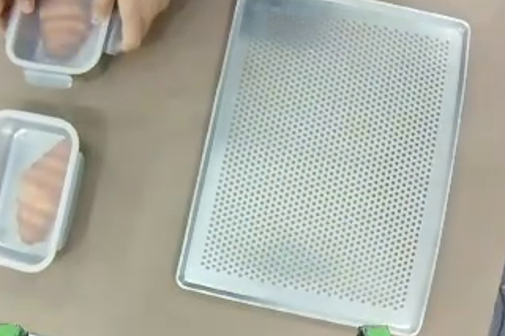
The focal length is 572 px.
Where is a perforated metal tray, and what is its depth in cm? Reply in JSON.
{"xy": [324, 154], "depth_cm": 69.3}
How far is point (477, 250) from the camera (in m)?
0.66
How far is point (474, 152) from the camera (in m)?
0.67
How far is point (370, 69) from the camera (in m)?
0.69
